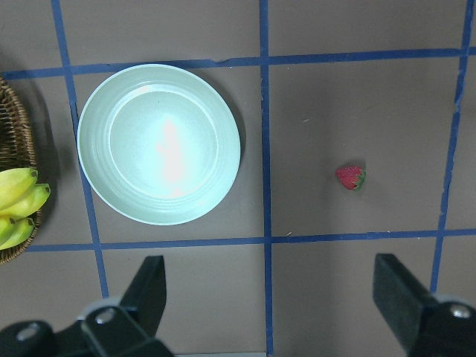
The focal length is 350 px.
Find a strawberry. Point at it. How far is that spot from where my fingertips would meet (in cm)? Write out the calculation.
Where the fingertips would meet: pixel (269, 261), depth ≈ 15.9 cm
Strawberry: pixel (351, 176), depth ≈ 43.2 cm
Ahead = object depth - fingertip depth = 43.2 - 15.9 = 27.3 cm
Right of the fingertips ≈ 12.2 cm
Down from the fingertips ≈ -4.0 cm
Distance = √(ahead² + right² + down²) = √(27.3² + 12.2² + (-4.0)²) = 30.2 cm
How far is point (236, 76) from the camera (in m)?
0.42
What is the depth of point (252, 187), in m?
0.46
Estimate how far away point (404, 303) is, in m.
0.12
